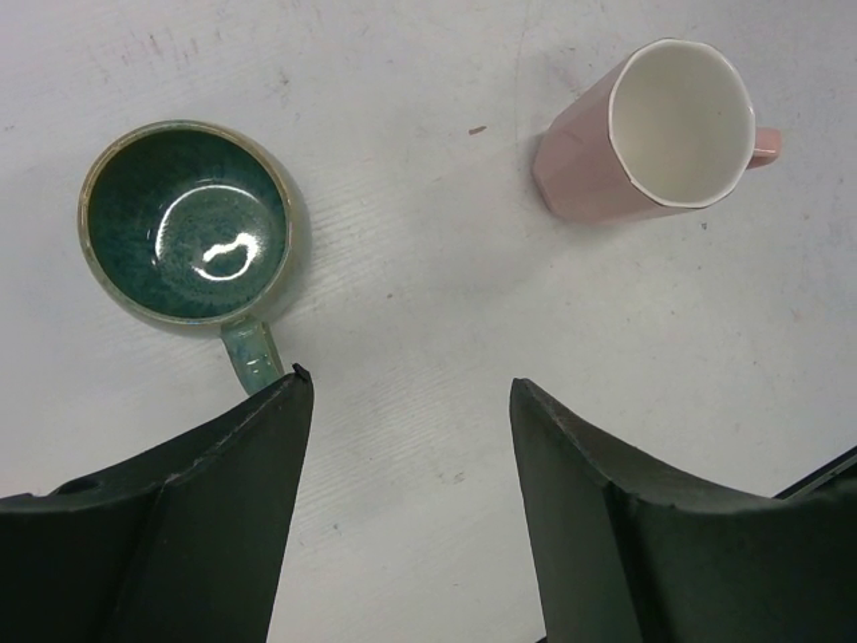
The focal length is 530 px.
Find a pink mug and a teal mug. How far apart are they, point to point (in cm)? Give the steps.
Pink mug: at (659, 141), depth ≈ 30.8 cm
Teal mug: at (194, 221), depth ≈ 30.2 cm
Offset across the image ≈ 27.5 cm
Depth offset = 30.8 - 30.2 = 0.6 cm
Straight-line distance = √(offset across the image² + depth offset²) = √(27.5² + 0.6²) = 27.5 cm
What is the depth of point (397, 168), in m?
0.334
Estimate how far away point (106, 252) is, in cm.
24.9
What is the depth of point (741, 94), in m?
0.259
